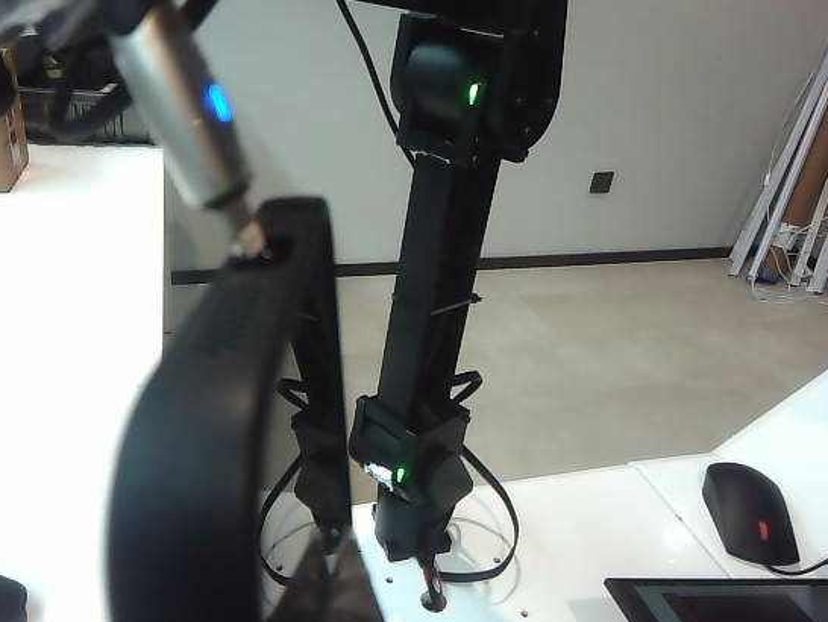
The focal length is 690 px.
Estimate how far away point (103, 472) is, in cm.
61.5
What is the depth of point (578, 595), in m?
0.543
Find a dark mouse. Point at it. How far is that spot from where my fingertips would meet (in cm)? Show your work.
Where the fingertips would meet: pixel (303, 568), depth ≈ 9.5 cm
Dark mouse: pixel (746, 504), depth ≈ 60.7 cm
Forward = object depth - fingertip depth = 60.7 - 9.5 = 51.2 cm
Right of the fingertips ≈ 33.9 cm
Down from the fingertips ≈ 14.8 cm
Straight-line distance = √(forward² + right² + down²) = √(51.2² + 33.9² + 14.8²) = 63.2 cm
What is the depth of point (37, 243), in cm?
100.1
